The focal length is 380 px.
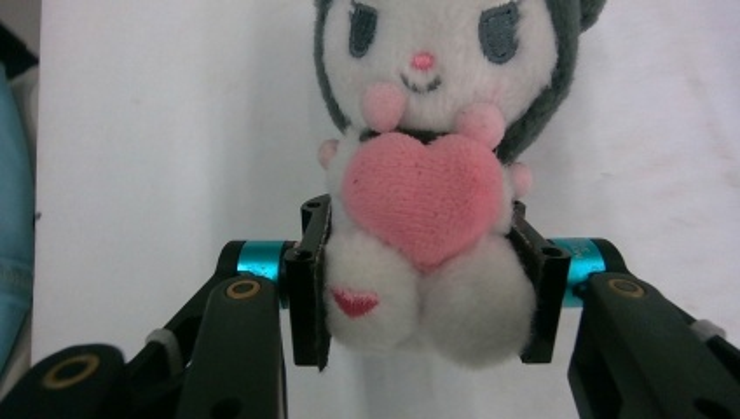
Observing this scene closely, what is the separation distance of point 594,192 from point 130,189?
0.179 meters

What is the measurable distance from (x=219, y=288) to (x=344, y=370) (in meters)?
0.075

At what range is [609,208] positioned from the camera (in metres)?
0.136

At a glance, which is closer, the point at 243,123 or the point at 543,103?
the point at 543,103

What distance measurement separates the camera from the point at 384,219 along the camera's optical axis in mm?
73

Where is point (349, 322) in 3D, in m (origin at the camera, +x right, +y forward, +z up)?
(-0.004, 0.078, -0.023)

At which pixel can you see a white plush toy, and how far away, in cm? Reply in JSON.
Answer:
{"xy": [428, 105], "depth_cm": 7.8}

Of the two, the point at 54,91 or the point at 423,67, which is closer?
the point at 423,67

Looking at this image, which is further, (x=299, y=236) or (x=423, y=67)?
(x=299, y=236)

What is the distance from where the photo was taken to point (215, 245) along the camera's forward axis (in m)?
0.144

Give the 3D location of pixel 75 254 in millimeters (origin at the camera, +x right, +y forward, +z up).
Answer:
(-116, 148, -18)

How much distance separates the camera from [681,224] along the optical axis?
5.24 inches

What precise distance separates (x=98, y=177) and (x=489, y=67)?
158 millimetres

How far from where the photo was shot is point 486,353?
0.242ft

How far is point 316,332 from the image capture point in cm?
8.0

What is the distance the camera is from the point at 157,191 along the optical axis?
151 millimetres

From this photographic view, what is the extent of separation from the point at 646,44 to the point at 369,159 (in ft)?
0.473

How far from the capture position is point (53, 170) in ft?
0.517
